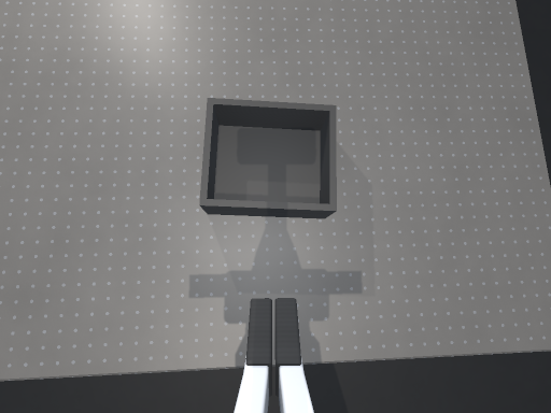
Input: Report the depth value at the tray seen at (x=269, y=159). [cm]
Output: 30.9 centimeters
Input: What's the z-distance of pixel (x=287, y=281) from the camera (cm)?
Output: 29.3 centimeters
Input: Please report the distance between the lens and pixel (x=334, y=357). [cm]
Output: 28.4 centimeters
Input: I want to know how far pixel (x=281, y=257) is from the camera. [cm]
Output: 29.6 centimeters
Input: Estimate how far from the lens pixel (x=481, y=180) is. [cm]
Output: 32.2 centimeters
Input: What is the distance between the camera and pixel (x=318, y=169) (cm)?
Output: 31.0 centimeters
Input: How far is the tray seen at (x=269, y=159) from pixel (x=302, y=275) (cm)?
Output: 11.2 centimeters
